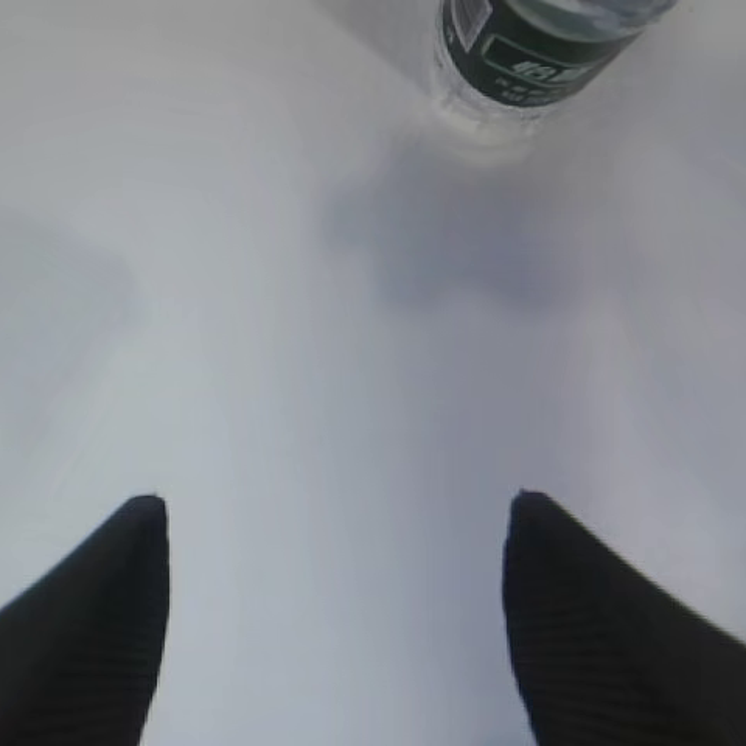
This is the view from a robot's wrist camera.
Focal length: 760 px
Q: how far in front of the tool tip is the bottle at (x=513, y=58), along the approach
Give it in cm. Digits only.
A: 13.3
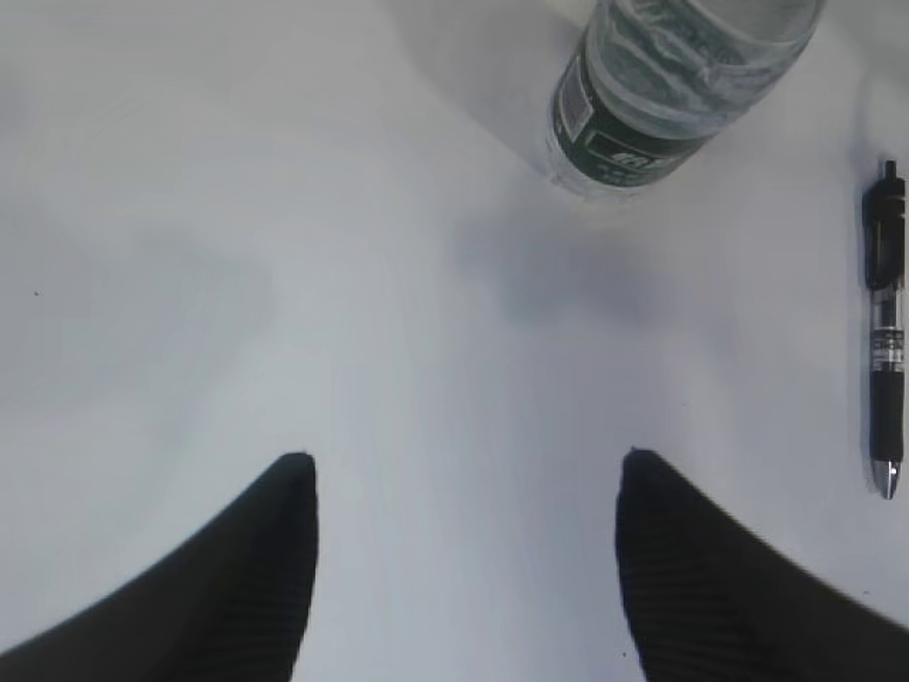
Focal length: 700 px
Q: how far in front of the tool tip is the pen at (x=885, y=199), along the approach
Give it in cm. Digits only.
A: 19.3
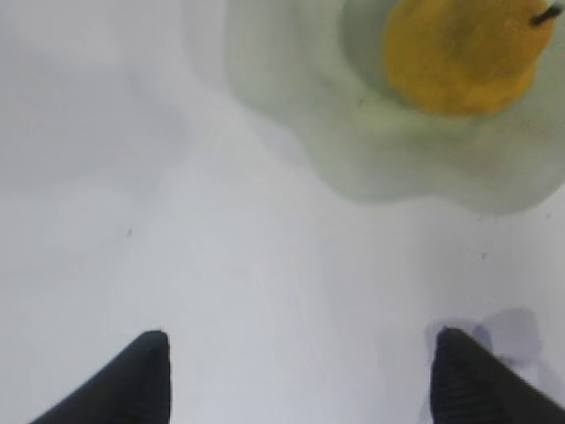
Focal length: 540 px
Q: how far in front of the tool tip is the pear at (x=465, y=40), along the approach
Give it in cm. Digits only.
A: 15.1
